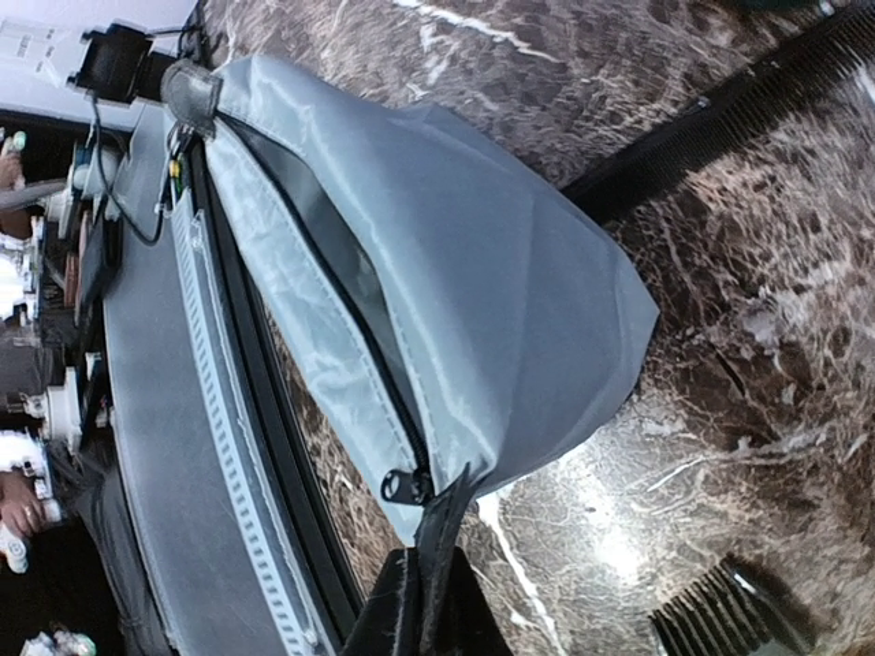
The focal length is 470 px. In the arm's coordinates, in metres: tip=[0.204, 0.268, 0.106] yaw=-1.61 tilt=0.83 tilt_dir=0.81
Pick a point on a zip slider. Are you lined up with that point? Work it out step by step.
Zip slider: at (405, 484)
Spot straight below the gripper: (586, 475)
Offset right in the image: about -0.008 m
Offset up in the image: about 0.018 m
Image right, in the arm's axes = (cos(yaw), sin(yaw)) = (cos(-1.61), sin(-1.61)) = (-0.039, -0.999)
Image up, in the arm's axes = (-sin(yaw), cos(yaw)) = (0.999, -0.039)
Move = offset right * image right + offset up * image up = -0.008 * (-0.039, -0.999) + 0.018 * (0.999, -0.039) = (0.018, 0.007) m
Goal = tip + move = (0.204, 0.268) + (0.018, 0.007) = (0.222, 0.275) m
Distance to move = sqrt(0.018^2 + 0.007^2) = 0.019 m
Lined up (within 0.02 m)? 0.019 < 0.02, so yes
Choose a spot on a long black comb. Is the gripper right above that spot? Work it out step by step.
Long black comb: at (766, 96)
Spot straight below the gripper: (586, 475)
Offset right in the image: about 0.080 m
Offset up in the image: about 0.134 m
Image right, in the arm's axes = (cos(yaw), sin(yaw)) = (cos(-1.61), sin(-1.61)) = (-0.039, -0.999)
Image up, in the arm's axes = (-sin(yaw), cos(yaw)) = (0.999, -0.039)
Move = offset right * image right + offset up * image up = 0.080 * (-0.039, -0.999) + 0.134 * (0.999, -0.039) = (0.131, -0.085) m
Goal = tip + move = (0.204, 0.268) + (0.131, -0.085) = (0.335, 0.183) m
Distance to move = sqrt(0.131^2 + (-0.085)^2) = 0.156 m
Lined up (within 0.02 m)? 0.156 >= 0.02, so no
